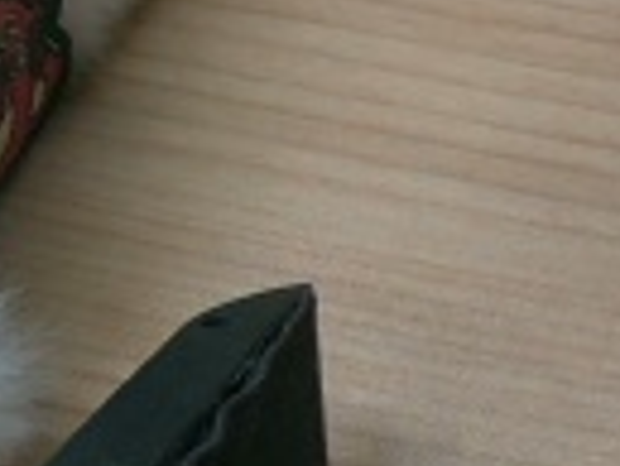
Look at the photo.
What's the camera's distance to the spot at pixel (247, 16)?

14.7 cm

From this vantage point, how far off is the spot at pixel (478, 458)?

10.9 cm

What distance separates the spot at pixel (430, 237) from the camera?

12.4 cm

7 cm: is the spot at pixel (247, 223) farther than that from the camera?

yes

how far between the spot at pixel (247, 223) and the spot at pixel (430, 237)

2.2 cm

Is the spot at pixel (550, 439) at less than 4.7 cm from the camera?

no

